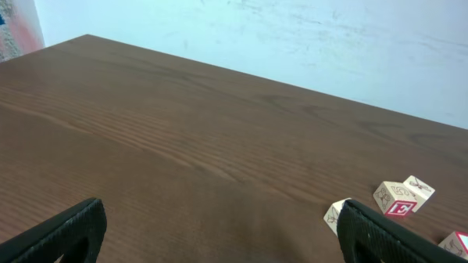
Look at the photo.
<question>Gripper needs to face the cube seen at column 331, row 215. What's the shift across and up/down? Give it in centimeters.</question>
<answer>Right: 12.8 cm, down: 14.9 cm</answer>
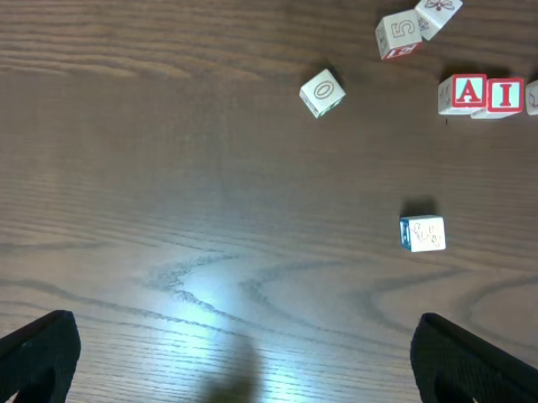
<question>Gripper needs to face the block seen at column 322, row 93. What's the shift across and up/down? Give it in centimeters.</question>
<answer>Right: 7.5 cm, up: 1.5 cm</answer>
